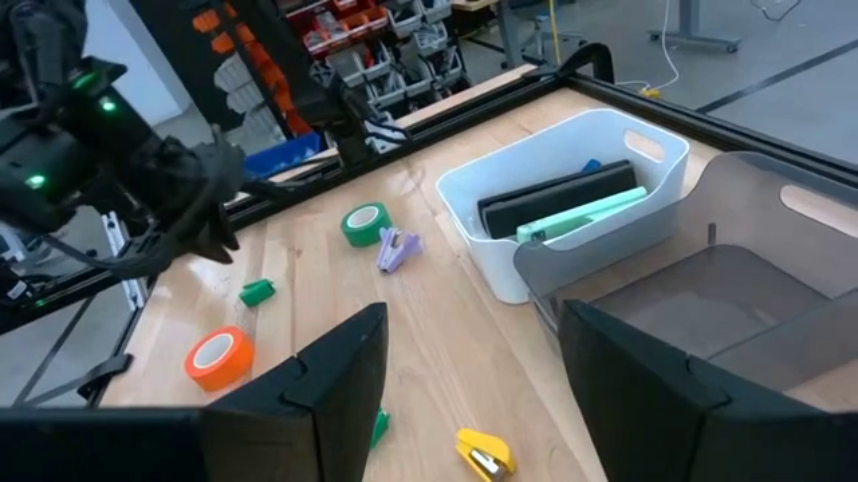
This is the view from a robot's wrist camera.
If the gripper shifted slightly left, as seen from its camera, would its distance to the green tape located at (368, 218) become smaller or larger?
A: larger B: smaller
B

Which sideways direction, left or right, would not bring the gripper nearer to the green tape as the camera sees it?
A: right B: left
A

